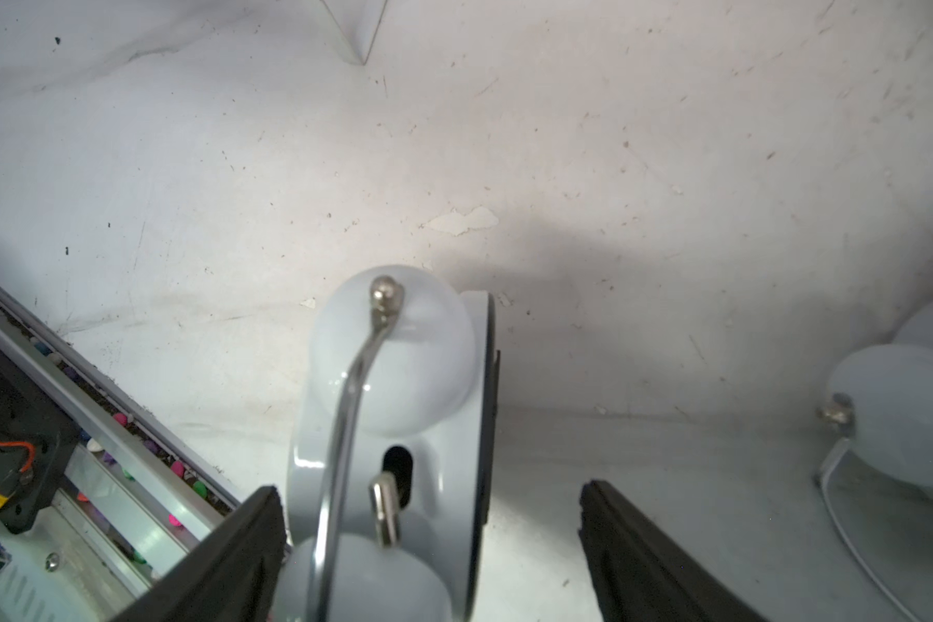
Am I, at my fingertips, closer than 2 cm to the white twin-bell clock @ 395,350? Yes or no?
no
